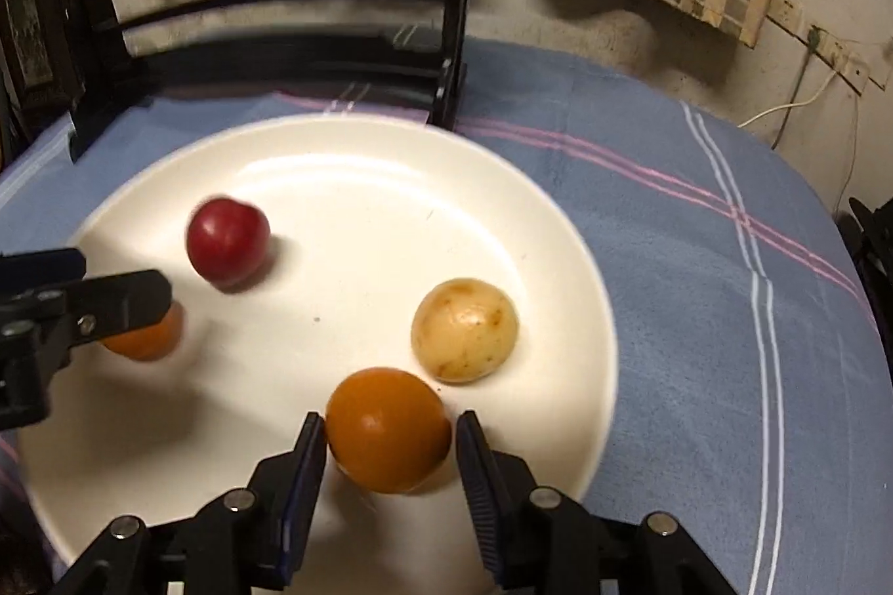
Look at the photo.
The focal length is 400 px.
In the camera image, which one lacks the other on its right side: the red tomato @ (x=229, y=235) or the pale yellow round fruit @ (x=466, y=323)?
the pale yellow round fruit

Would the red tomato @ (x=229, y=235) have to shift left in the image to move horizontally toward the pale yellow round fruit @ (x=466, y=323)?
no

